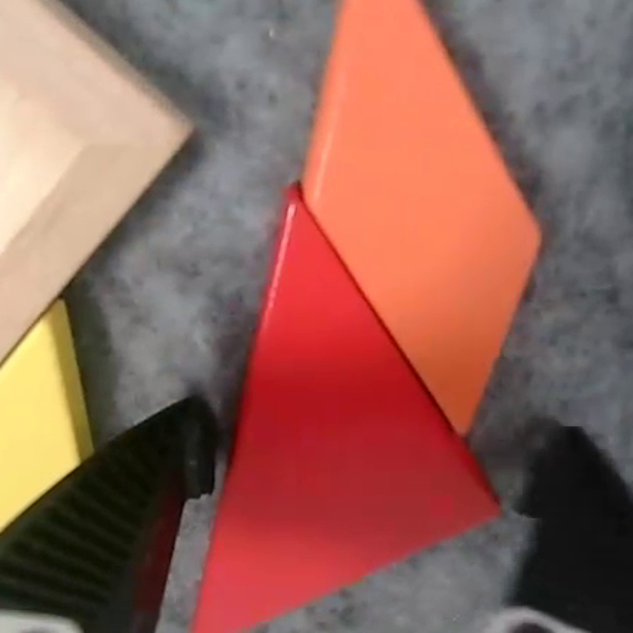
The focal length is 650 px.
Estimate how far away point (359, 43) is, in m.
0.081
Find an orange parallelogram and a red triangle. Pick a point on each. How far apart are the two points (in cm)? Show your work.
Orange parallelogram: pixel (419, 211), depth: about 8.9 cm
Red triangle: pixel (340, 457), depth: about 10.8 cm
Difference in the image plane: about 3.9 cm
Depth difference = 10.8 - 8.9 = 1.9 cm
Straight-line distance = sqrt(difference in the image plane^2 + depth difference^2) = sqrt(3.9^2 + 1.9^2) = 4.3 cm
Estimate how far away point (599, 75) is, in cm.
8.8
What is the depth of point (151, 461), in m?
0.101
